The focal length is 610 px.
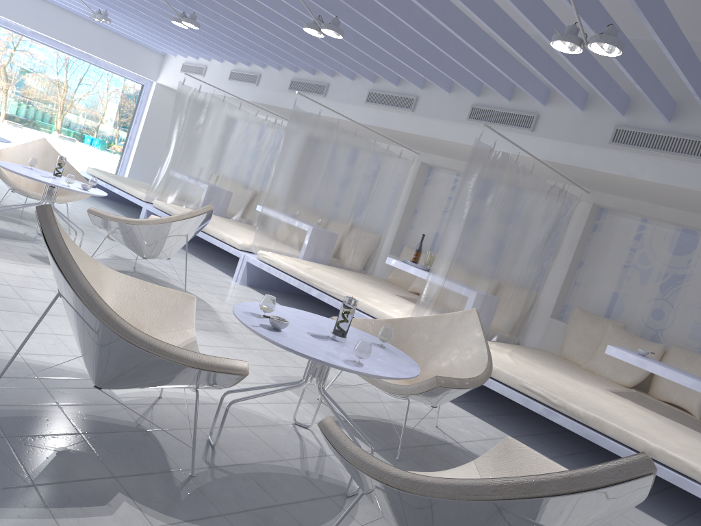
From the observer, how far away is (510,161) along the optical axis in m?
4.82

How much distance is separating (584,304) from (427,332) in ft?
9.78

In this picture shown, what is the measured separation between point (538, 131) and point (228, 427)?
3865mm

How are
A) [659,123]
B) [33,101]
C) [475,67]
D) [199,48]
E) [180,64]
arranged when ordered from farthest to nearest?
[33,101]
[180,64]
[199,48]
[475,67]
[659,123]

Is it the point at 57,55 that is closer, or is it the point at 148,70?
the point at 148,70

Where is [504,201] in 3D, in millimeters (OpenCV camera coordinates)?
(1254, -503, 4931)

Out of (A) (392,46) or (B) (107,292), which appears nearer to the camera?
(B) (107,292)

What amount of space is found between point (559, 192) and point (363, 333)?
10.7 ft

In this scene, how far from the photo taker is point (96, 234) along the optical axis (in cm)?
609

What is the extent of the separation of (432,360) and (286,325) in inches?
53.8

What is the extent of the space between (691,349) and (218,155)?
19.2ft

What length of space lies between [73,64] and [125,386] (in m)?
10.4

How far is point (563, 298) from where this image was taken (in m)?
6.05

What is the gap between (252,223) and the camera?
347 inches

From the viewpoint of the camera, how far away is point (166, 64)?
32.6 feet

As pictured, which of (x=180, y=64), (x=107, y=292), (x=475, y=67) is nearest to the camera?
(x=107, y=292)

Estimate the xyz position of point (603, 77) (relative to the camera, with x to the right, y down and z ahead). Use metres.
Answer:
(1.82, -1.34, 4.37)

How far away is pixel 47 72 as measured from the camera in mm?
10519

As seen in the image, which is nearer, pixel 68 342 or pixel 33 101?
pixel 68 342

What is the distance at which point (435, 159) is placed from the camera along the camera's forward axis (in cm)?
721

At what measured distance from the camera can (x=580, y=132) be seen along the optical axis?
197 inches

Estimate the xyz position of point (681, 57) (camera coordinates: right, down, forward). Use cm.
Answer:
(190, -118, 349)

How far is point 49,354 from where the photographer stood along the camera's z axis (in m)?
2.77
